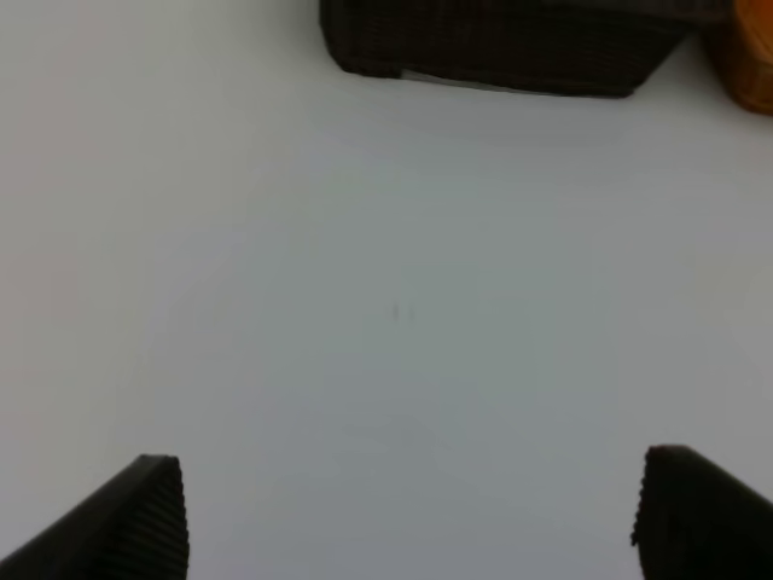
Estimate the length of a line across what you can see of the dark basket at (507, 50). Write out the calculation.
Actual size ≈ 23.7 cm
Opposite edges: (327, 48), (674, 48)
Size in pixels = 674 - 327 = 347 px
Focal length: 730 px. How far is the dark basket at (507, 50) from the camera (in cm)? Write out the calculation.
Depth = focal length · actual size / size in pixels = 730 · 23.7 / 347 = 49.9 cm
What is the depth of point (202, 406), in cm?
38.0
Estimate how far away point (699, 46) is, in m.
0.63
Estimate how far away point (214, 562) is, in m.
0.34
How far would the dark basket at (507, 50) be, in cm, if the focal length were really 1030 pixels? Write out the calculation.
Depth = focal length · actual size / size in pixels = 1030 · 23.7 / 347 = 70.3 cm
